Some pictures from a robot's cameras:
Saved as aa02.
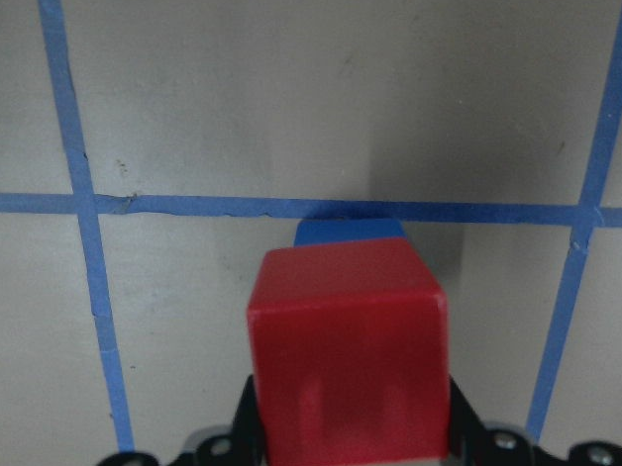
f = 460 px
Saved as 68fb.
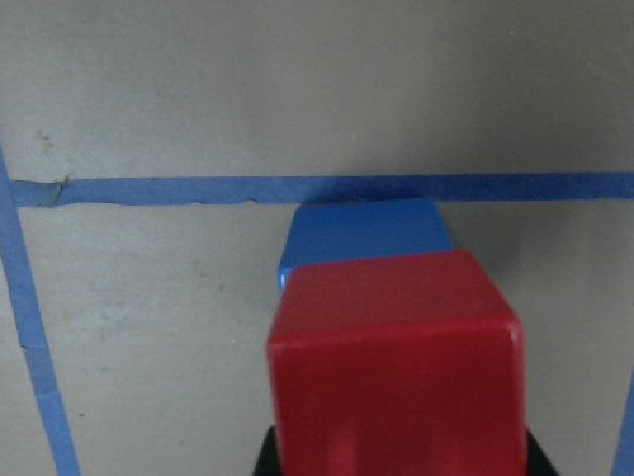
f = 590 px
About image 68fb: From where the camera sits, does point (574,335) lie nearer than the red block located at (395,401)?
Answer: nope
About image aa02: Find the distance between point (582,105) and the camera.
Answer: 197 mm
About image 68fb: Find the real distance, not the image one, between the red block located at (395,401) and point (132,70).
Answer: 136 mm
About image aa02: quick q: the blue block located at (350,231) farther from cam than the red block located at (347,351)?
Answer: yep
